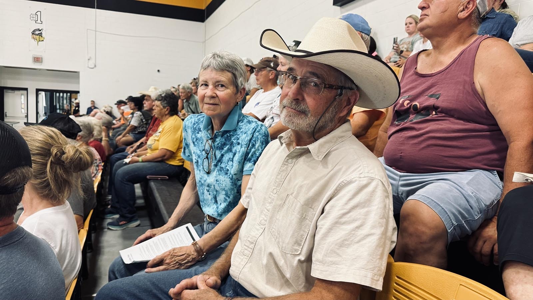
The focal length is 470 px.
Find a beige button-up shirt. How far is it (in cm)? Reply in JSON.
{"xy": [314, 216], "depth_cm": 159.1}
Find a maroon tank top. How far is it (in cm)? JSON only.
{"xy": [444, 121], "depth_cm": 198.1}
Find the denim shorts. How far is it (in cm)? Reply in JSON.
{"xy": [450, 196], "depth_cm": 177.6}
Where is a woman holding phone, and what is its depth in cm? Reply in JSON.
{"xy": [403, 44], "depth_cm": 424.9}
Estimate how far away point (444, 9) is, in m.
2.043
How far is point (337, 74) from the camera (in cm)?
171.1
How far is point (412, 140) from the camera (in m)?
2.048
